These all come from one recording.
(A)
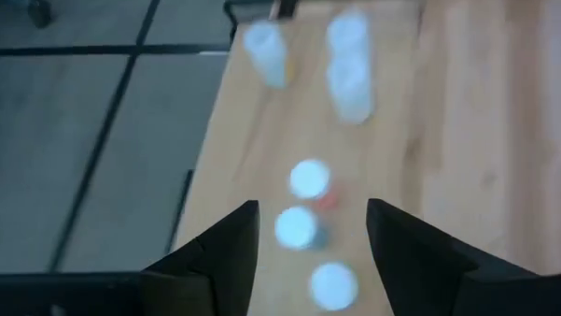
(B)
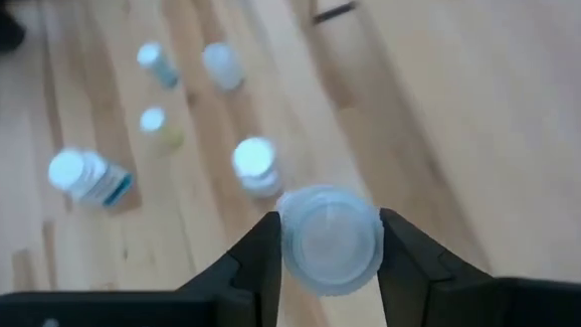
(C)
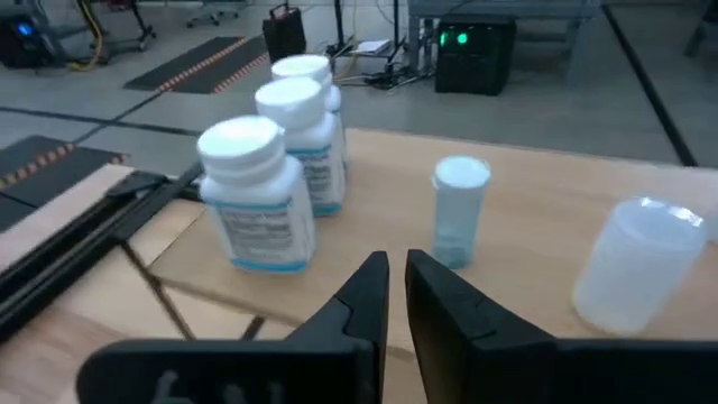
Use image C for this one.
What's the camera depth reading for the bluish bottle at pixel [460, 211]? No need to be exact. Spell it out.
eighteen centimetres
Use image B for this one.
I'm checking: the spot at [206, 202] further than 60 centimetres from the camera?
no
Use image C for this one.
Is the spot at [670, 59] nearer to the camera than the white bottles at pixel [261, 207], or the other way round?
the white bottles at pixel [261, 207]
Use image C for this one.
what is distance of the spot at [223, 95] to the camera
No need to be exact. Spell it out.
two hundred sixty-eight centimetres
